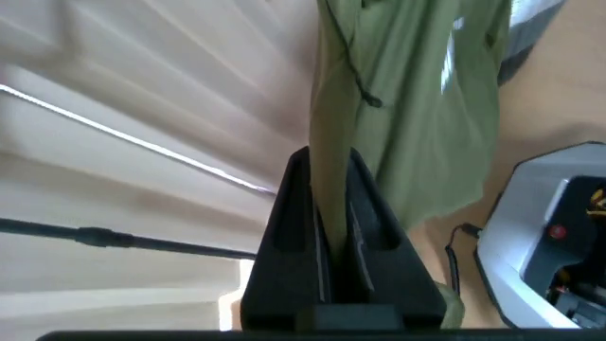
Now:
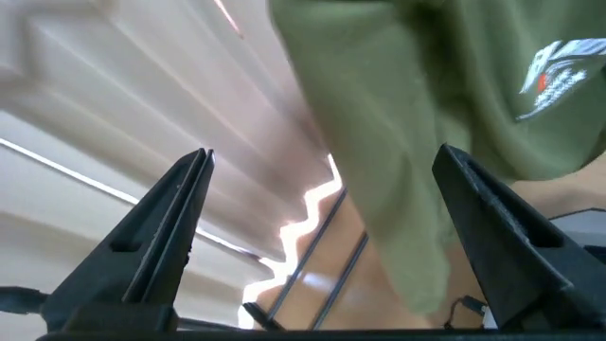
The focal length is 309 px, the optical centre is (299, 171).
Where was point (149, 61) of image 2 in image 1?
[166, 20]
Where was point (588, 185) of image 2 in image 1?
[597, 116]
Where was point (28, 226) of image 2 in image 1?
[88, 179]
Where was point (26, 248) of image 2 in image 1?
[90, 197]
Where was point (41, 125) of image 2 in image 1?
[84, 92]
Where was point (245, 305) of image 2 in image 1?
hidden
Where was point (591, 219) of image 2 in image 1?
[586, 151]
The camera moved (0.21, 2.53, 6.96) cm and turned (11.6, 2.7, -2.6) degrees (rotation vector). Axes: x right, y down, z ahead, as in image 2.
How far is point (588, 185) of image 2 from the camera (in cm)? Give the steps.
Same point in image 1: (597, 116)
Lens distortion: small
Corrected for the turn = (597, 116) rotated by (-11.6, -2.7, 2.6) degrees = (568, 193)
Shift in x = 568 - 588 = -20 px
Pixels from centre = 568 - 299 = 269 px
Depth = (focal length * move right - pixels from centre * move ahead) / shift = (309 * 0.21 - 269 * 6.96) / (-20) = (64.89 - 1872.24) / (-20) = -1807.35 / (-20) = 90.4 cm
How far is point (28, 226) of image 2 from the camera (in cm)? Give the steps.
Same point in image 1: (88, 179)
Lens distortion: small
Corrected for the turn = (88, 179) rotated by (-11.6, -2.7, 2.6) degrees = (59, 234)
Shift in x = 59 - 28 = 31 px
Pixels from centre = 59 - 299 = -240 px
Depth = (focal length * move right - pixels from centre * move ahead) / shift = (309 * 0.21 - (-240) * 6.96) / 31 = (64.89 - (-1670.4)) / 31 = 1735.29 / 31 = 56.0 cm
